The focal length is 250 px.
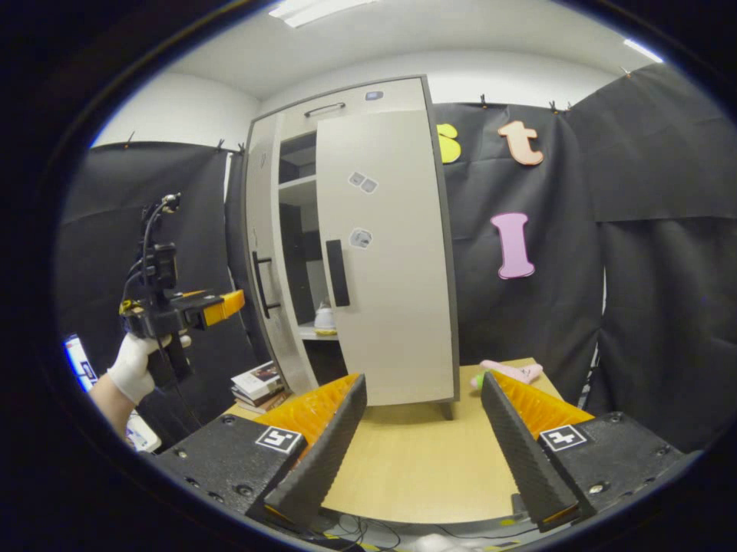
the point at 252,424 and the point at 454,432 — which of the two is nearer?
the point at 252,424

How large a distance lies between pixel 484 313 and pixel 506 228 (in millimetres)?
439

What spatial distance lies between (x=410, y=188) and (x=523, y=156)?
0.822m

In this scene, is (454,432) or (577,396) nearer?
(454,432)

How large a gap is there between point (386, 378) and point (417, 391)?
0.087 metres

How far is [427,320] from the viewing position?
1.672 feet

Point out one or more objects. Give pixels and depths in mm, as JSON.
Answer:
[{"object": "bench", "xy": [417, 467], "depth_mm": 391}, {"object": "pale shoe", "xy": [323, 319], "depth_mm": 633}, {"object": "shoe cabinet", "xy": [355, 253], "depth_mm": 517}]

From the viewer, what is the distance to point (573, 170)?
0.733 m

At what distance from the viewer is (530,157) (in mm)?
823

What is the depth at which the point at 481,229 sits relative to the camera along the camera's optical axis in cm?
96.0

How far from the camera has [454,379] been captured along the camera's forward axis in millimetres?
514

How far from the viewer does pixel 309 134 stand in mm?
563

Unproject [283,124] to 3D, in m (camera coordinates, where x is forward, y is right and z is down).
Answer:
(0.567, -0.280, -0.499)

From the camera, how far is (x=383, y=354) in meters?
0.542

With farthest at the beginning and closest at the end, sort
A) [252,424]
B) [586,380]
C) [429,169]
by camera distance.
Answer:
1. [586,380]
2. [429,169]
3. [252,424]

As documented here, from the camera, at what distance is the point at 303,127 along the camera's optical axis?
0.552 m

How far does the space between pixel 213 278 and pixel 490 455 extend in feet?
4.991

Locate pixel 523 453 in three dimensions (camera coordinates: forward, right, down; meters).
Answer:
(0.055, 0.054, 0.078)
